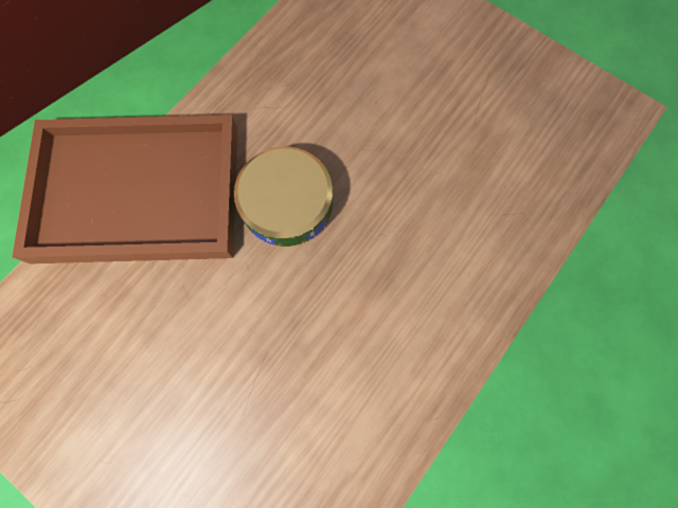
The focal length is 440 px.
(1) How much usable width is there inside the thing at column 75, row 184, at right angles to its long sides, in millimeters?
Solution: 114 millimeters
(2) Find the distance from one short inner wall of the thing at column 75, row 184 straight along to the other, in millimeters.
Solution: 165 millimeters
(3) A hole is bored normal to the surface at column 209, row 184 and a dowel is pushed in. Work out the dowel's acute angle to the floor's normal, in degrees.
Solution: 0°
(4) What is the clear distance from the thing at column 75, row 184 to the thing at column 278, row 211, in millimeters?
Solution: 6 millimeters
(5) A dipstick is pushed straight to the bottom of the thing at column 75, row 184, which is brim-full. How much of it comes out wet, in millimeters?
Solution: 14 millimeters
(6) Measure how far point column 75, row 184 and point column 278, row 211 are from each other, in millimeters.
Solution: 196 millimeters
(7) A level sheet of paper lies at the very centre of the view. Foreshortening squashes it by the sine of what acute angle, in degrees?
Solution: 75°
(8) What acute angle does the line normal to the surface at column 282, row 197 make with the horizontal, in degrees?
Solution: 90°
